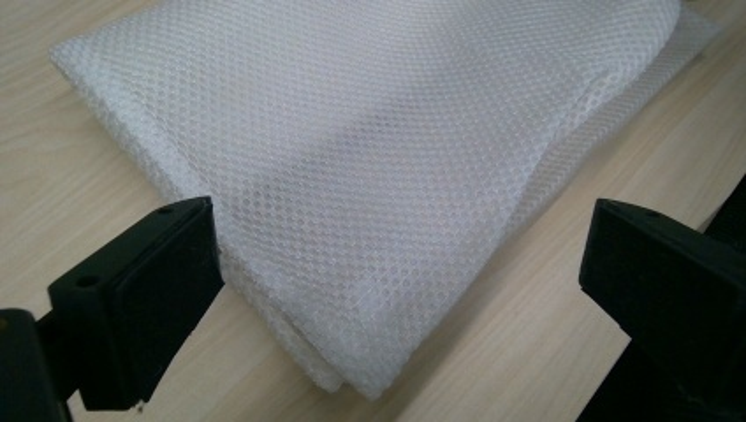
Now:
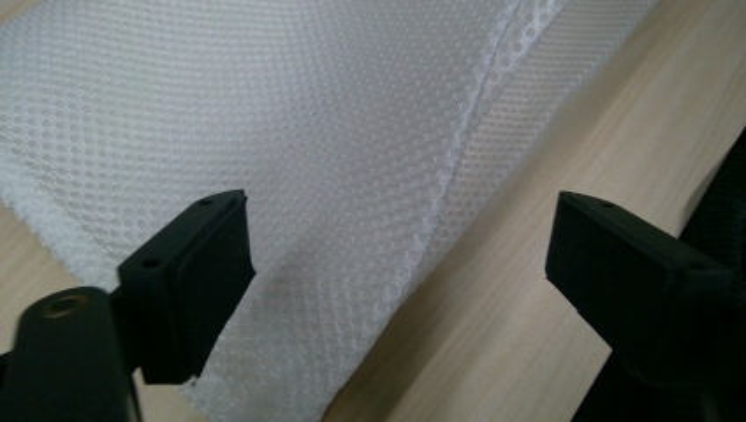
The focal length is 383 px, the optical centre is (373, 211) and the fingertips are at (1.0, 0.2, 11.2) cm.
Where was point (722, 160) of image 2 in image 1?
[724, 201]
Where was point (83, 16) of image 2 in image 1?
[212, 16]
